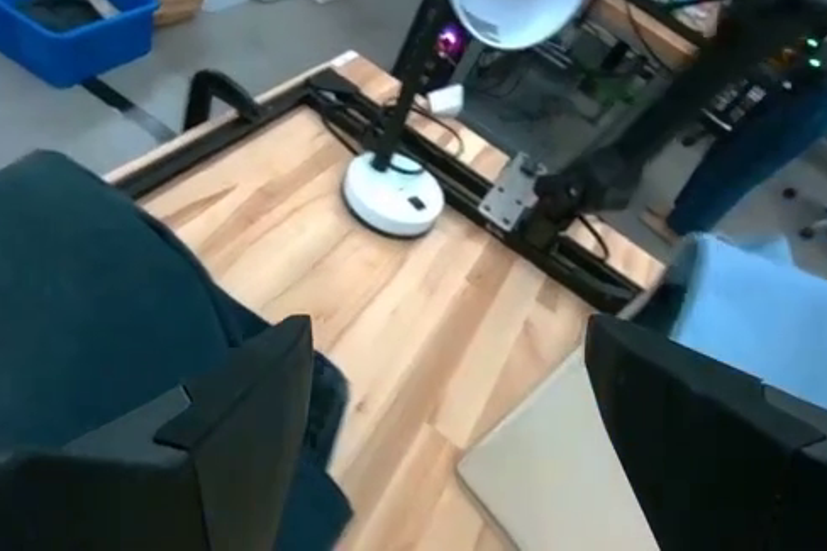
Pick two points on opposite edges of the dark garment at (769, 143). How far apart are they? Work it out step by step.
True span ≈ 21.9 cm
Edges: (749, 118), (785, 163)
Apparent span = sqrt((785 - 749)^2 + (163 - 118)^2) = 58 px
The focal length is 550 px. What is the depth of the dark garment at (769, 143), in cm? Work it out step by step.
Distance from the camera = focal length * true span / apparent span = 550 * 21.9 / 58 = 207.7 cm
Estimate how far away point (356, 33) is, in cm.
274.8
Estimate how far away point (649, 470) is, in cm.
8.4
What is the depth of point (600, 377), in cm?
10.0
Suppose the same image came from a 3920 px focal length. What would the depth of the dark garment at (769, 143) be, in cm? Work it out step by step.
Distance from the camera = focal length * true span / apparent span = 3920 * 21.9 / 58 = 1480.1 cm
